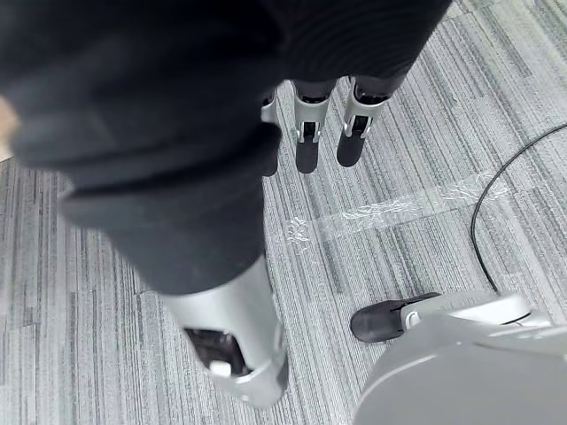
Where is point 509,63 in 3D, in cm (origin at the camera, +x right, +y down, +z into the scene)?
(51.8, -35.4, 57.9)

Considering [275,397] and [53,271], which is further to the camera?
[53,271]

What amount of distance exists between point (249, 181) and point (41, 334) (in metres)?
1.063

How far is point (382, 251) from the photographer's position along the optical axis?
0.566 m

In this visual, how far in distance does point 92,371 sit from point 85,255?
32.0 centimetres

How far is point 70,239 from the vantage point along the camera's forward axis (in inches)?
32.55

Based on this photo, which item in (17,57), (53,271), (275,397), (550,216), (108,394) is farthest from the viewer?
(53,271)

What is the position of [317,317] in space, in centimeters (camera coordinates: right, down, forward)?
(9.0, 20.3, 57.5)

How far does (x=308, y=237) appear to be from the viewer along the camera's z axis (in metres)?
0.615

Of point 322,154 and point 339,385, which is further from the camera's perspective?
point 322,154

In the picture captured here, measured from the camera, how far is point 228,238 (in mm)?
51

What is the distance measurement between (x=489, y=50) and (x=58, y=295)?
1299 mm

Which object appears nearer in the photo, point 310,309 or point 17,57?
point 17,57

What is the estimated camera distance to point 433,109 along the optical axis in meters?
0.601

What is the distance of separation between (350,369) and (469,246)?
341mm

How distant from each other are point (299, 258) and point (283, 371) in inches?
21.19

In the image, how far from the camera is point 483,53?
23.54 inches

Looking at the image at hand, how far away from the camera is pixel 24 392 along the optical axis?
0.761m

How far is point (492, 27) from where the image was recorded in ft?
1.985

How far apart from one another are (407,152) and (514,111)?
230 millimetres

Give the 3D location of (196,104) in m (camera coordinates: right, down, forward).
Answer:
(-0.012, -0.018, 0.041)

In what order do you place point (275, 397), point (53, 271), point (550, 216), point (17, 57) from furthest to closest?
point (53, 271), point (550, 216), point (275, 397), point (17, 57)

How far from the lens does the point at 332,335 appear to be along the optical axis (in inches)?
22.03
